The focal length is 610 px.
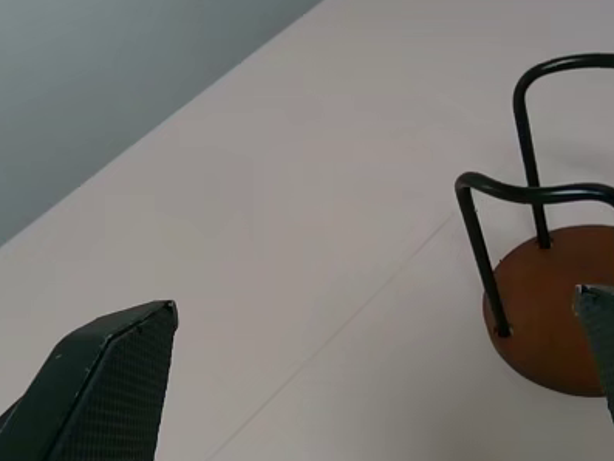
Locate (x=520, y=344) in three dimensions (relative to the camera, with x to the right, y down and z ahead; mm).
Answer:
(106, 57, 303)

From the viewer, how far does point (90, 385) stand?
70mm

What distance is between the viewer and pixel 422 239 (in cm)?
39.0

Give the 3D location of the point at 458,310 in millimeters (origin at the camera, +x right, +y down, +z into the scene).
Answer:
(85, 45, 343)

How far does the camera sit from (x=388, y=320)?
0.36 metres

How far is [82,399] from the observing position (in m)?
0.07

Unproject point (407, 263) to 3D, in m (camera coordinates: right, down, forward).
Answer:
(0.062, 0.021, 0.381)

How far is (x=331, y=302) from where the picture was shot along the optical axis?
0.38 m

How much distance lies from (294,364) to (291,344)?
0.01m

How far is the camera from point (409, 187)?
16.87 inches

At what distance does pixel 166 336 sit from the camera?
0.10 m

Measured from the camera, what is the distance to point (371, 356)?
13.49 inches

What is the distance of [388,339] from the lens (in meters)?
0.35

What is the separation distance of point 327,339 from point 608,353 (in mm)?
273
